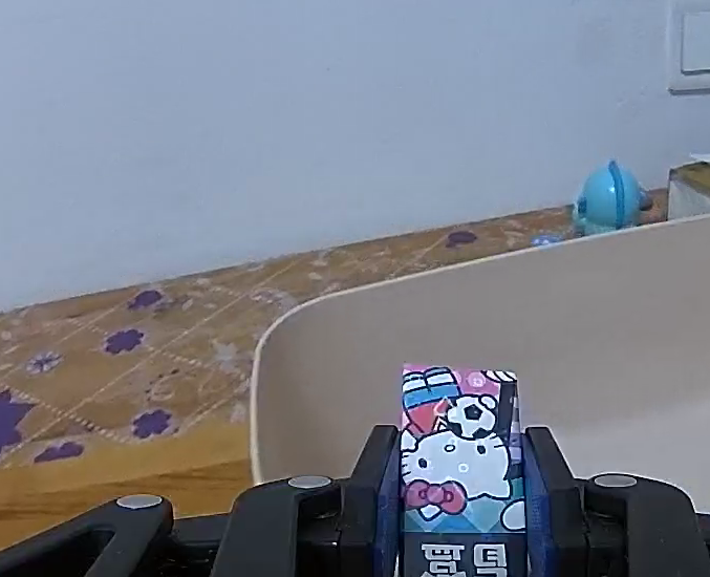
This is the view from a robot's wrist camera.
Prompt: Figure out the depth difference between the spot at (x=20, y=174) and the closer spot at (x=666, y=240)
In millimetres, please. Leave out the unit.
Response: 213

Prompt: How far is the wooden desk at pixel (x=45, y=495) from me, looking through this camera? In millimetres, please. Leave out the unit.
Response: 415

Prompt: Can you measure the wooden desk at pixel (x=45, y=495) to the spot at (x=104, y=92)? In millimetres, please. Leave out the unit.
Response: 290

